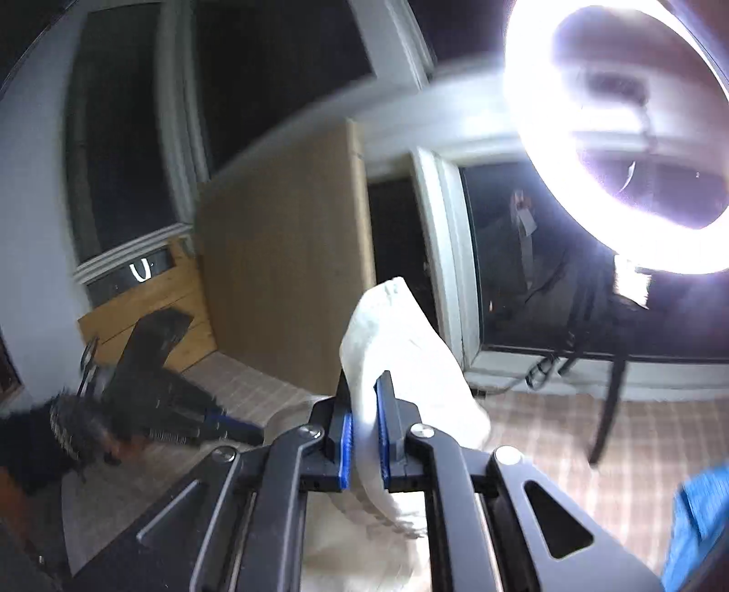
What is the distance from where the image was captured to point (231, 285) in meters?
0.638

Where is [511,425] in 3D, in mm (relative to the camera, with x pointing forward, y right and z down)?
(298, 187, 152)

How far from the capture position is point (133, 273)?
614mm

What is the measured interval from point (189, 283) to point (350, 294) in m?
0.592

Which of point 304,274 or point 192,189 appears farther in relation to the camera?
point 192,189

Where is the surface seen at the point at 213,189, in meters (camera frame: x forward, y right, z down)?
(0.605, -0.390, -0.301)

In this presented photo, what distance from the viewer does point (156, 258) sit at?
0.668 metres

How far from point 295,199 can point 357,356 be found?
392 mm

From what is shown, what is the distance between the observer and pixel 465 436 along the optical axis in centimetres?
12.3

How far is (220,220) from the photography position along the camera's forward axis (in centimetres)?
60.8

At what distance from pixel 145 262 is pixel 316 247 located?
2.019 feet

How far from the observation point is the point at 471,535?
0.038 metres

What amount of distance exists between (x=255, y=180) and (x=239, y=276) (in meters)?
0.228

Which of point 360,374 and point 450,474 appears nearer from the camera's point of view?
point 450,474

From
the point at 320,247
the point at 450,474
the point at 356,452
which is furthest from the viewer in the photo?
the point at 320,247

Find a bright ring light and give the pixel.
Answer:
(629,137)

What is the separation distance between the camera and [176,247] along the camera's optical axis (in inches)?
27.67

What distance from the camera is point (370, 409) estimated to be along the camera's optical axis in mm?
94
